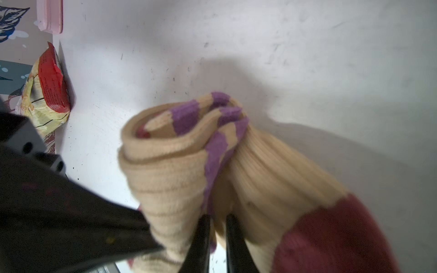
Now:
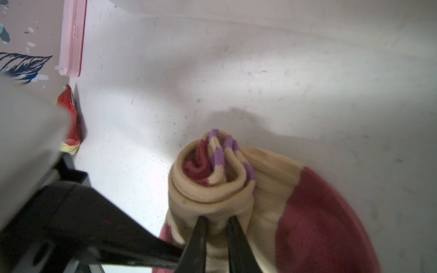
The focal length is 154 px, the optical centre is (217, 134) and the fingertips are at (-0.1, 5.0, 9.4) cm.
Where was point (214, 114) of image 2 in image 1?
[228, 61]
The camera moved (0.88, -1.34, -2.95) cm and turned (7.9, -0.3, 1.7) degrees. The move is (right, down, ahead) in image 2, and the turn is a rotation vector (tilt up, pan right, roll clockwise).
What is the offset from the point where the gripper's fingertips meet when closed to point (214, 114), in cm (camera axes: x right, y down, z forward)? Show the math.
Match in image 1: (228, 61)
Lens distortion: small
With the camera's turn undone = (228, 61) rotated by (-7.9, 0.3, -1.7) degrees = (226, 85)
Disparity in y = 85 - 114 = -29 px
Pixels from centre = 85 - 134 = -49 px
Depth = (focal length * move down - pixels from centre * move ahead) / disparity = (154 * (-1.34) - (-49) * (-2.95)) / (-29) = (-206.36 - 144.55) / (-29) = -350.91 / (-29) = 12.1 cm
Right of the camera = (x - centre x) * depth / focal length = (214 - 217) * 12.1 / 154 = -0.2 cm
Down from the camera = (y - centre y) * depth / focal length = (114 - 134) * 12.1 / 154 = -1.6 cm
Offset = (right, down, depth) - fingertips = (-0.2, -1.6, 12.1) - (-0.1, 5.0, 9.4) = (-0.1, -6.6, 2.7) cm
Between the fingers? no
